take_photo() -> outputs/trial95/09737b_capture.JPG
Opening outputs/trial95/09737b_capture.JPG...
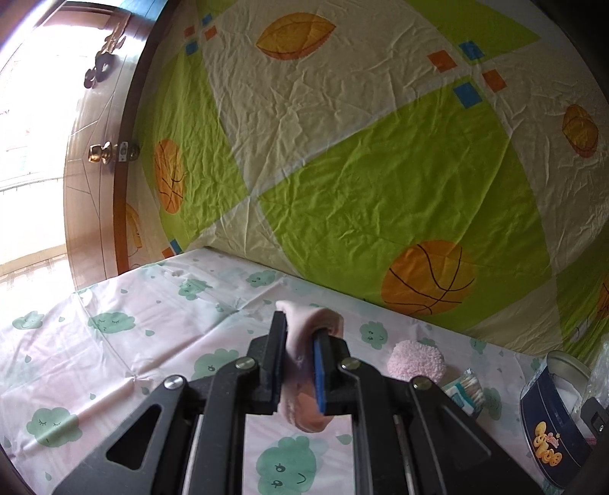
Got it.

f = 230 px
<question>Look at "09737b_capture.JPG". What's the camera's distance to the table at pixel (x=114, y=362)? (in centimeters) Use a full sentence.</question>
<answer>The table at pixel (x=114, y=362) lies at roughly 16.4 centimetres from the camera.</answer>
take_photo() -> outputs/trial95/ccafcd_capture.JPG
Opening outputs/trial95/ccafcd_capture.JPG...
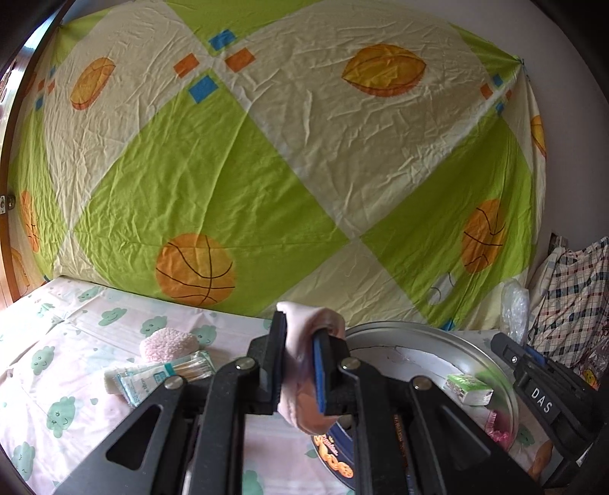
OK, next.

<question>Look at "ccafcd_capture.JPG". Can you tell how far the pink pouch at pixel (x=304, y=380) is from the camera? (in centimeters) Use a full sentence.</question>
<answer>Along the camera's viewing axis, the pink pouch at pixel (x=304, y=380) is 9.0 centimetres out.</answer>
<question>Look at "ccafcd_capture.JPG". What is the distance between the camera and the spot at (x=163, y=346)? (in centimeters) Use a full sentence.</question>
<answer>The camera is separated from the spot at (x=163, y=346) by 24.5 centimetres.</answer>
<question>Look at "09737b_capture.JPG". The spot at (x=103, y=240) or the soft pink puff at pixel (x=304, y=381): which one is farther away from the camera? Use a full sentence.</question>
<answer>Given the spot at (x=103, y=240) and the soft pink puff at pixel (x=304, y=381), the farther one from the lens is the spot at (x=103, y=240).</answer>
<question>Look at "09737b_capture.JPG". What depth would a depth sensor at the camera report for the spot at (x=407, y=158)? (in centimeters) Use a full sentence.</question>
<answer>Along the camera's viewing axis, the spot at (x=407, y=158) is 27.2 centimetres out.</answer>
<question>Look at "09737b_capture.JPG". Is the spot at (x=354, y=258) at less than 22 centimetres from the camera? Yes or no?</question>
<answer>No.</answer>
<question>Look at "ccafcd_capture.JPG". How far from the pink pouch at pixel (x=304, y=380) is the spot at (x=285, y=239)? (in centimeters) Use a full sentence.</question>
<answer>distance from the spot at (x=285, y=239) to the pink pouch at pixel (x=304, y=380) is roughly 26.9 centimetres</answer>
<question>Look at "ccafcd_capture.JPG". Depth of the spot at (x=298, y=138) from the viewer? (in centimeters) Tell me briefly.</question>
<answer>The spot at (x=298, y=138) sits 29.3 centimetres from the camera.</answer>
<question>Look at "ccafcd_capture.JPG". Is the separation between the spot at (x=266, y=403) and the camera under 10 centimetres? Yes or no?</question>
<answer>Yes.</answer>
